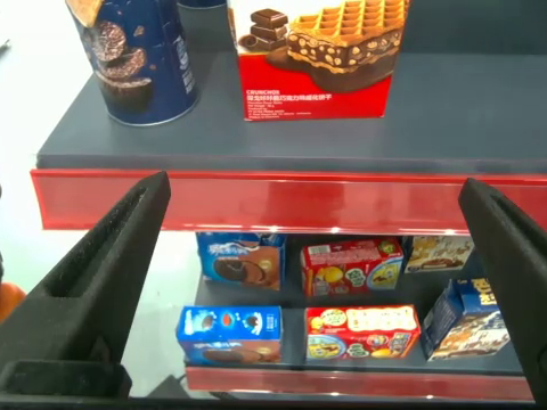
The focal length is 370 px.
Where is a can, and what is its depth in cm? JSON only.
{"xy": [131, 30], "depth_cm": 20.7}
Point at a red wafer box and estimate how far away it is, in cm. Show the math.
Position in the image: (354, 331)
Edge pixels: (308, 333), (420, 331)
Apparent size = √((420 - 308)² + (333 - 331)²) = 112 px
True size ≈ 14.7 cm
Distance = focal length × true size / apparent size = 370 × 14.7 / 112 = 48.6 cm
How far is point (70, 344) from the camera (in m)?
0.071
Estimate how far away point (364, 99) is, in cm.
24.5
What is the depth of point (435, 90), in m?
0.277
